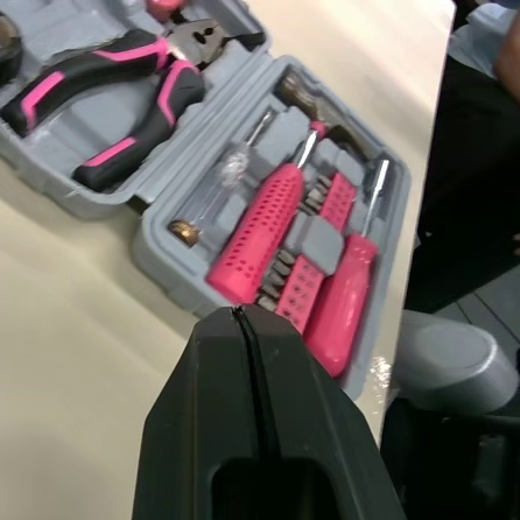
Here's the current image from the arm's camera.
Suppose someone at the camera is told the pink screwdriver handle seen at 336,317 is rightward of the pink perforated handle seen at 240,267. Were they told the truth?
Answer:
yes
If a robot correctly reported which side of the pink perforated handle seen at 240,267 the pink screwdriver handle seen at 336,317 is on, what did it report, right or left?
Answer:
right
